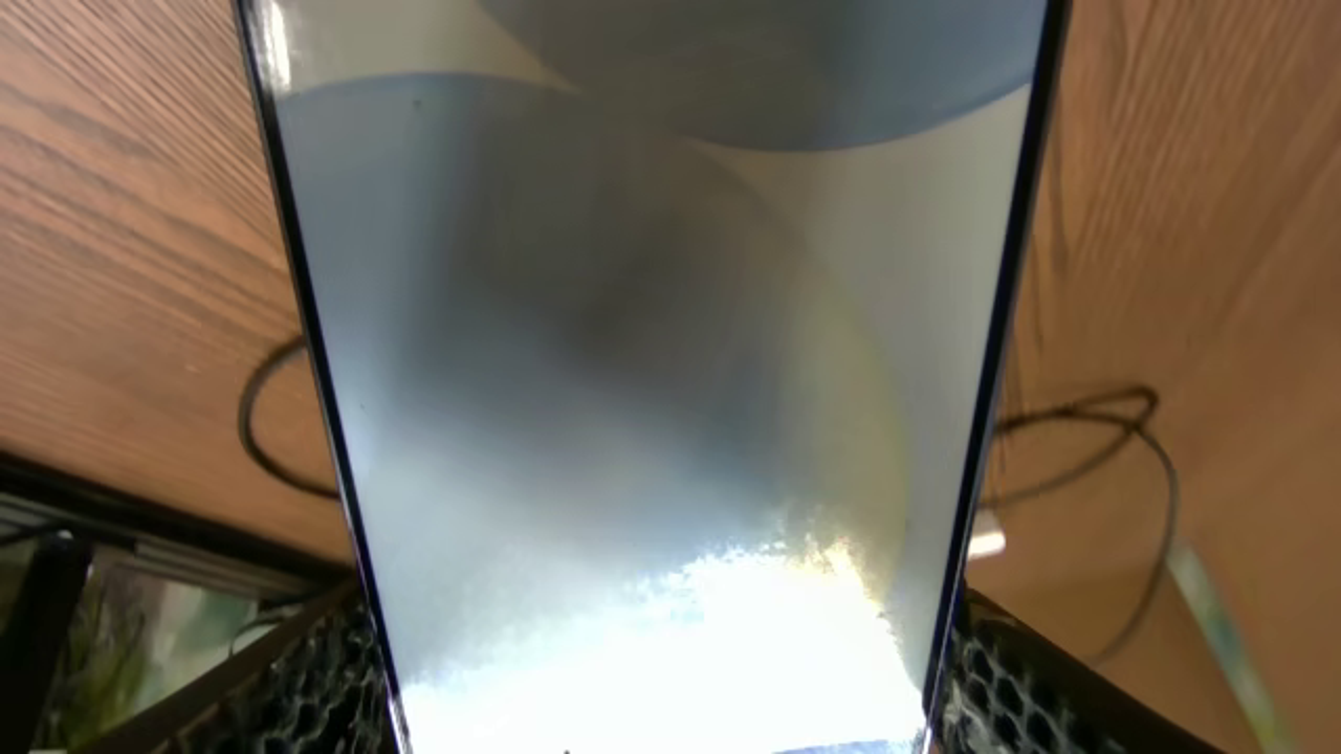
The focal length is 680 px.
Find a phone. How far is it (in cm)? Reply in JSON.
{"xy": [654, 210], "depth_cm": 6.6}
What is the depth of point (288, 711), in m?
0.07
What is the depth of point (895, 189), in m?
0.07
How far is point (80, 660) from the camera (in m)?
0.36
